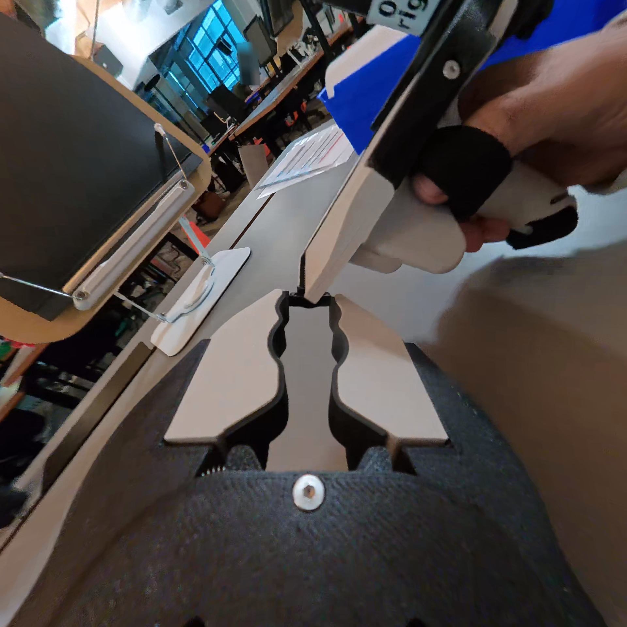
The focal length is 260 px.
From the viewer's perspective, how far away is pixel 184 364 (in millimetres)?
84

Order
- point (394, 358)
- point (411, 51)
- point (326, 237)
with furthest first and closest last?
point (411, 51)
point (326, 237)
point (394, 358)

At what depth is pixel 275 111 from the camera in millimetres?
2169

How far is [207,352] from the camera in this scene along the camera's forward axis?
0.291 ft

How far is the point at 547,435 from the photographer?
0.121 m

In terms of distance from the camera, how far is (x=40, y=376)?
4.632 ft

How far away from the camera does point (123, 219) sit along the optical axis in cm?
33.8

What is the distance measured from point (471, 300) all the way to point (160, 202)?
1.237ft

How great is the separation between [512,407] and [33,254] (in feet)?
1.527

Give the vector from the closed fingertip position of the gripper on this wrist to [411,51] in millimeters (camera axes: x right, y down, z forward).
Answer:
(106, -270, 136)

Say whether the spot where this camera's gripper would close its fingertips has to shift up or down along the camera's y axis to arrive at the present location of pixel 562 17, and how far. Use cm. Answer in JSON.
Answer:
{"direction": "up", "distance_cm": 23.7}

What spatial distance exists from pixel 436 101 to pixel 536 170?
82 mm

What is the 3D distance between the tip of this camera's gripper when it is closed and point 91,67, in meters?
0.478

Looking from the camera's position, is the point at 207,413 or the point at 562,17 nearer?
the point at 207,413

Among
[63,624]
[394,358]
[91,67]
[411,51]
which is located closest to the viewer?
[63,624]

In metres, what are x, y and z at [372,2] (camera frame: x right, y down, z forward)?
(0.029, -0.156, 0.132)

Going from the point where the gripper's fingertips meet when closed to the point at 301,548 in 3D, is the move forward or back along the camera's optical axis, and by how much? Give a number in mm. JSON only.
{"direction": "back", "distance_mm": 101}

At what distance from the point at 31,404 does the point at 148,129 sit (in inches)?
154.14

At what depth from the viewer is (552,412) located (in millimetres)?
124

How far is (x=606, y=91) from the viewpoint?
0.094 meters

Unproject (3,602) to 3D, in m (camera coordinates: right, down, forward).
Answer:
(-0.350, 0.326, 0.297)

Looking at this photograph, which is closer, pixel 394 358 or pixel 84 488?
pixel 84 488

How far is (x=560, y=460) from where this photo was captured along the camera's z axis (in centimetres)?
11.4

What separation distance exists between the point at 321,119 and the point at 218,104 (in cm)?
169.2

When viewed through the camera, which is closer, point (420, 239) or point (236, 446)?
point (236, 446)

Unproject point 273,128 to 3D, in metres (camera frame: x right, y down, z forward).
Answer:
(-0.357, -1.653, 2.346)

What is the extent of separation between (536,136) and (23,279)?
1.484 ft
